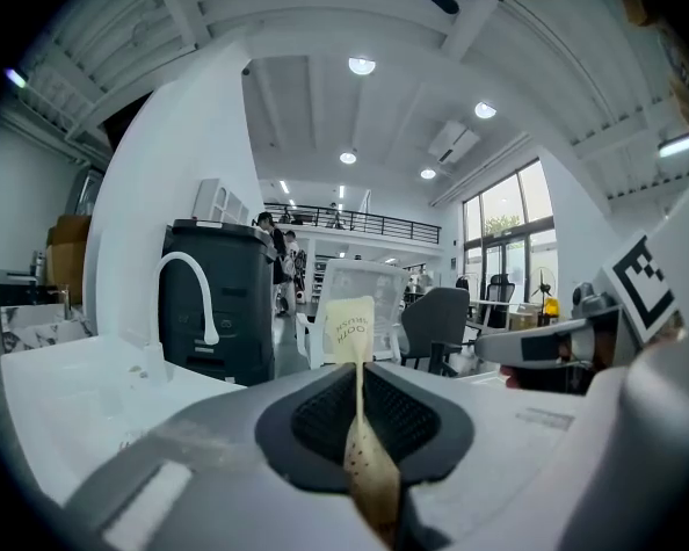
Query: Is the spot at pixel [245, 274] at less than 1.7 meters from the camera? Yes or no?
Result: yes
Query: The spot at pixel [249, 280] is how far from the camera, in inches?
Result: 31.2 inches
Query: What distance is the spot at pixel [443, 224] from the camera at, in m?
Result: 5.321 meters
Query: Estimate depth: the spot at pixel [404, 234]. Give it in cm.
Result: 563.3 centimeters
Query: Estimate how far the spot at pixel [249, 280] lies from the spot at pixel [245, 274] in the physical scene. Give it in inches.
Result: 1.4 inches
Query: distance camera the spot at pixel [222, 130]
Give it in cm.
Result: 159.9 centimeters
